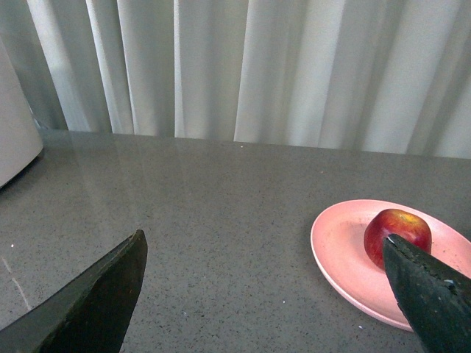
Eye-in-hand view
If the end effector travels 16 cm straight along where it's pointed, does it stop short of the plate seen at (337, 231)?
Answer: Yes
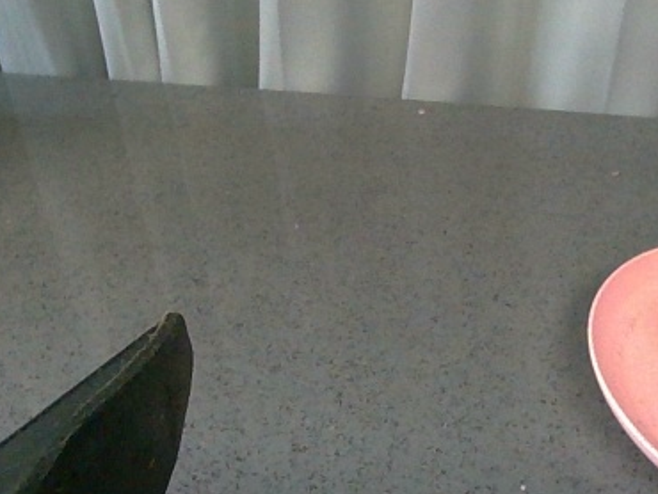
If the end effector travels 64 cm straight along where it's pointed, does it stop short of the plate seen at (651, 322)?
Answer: No
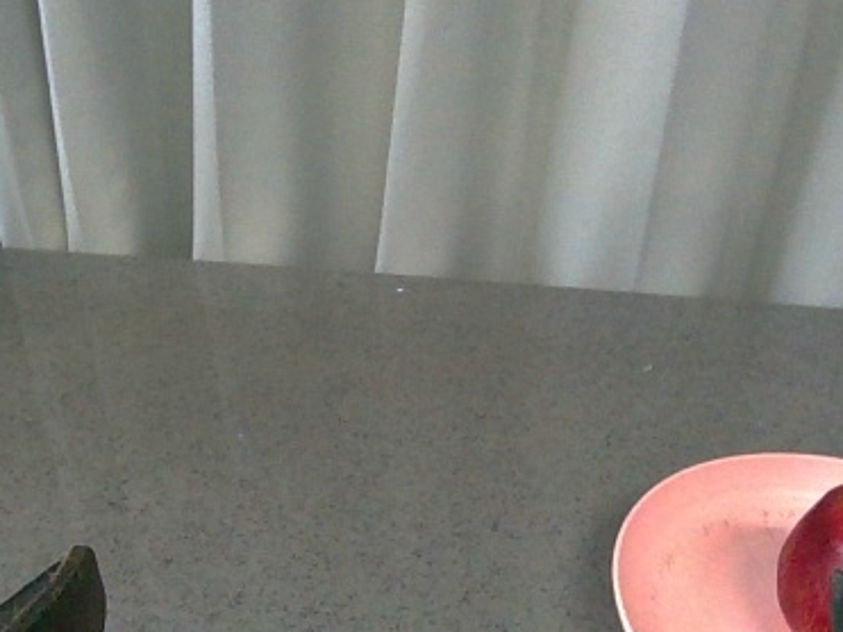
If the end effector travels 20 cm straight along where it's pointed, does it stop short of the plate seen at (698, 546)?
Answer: Yes
